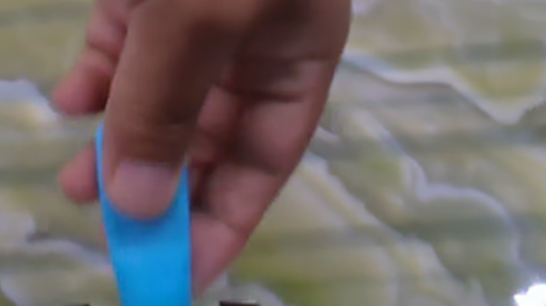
range the surface at (x=419, y=299) to the surface at (x=54, y=136): 184mm.
the surface at (x=85, y=263) distance from the surface at (x=457, y=172): 177mm.
viewer distance to the surface at (x=255, y=172): 220mm.
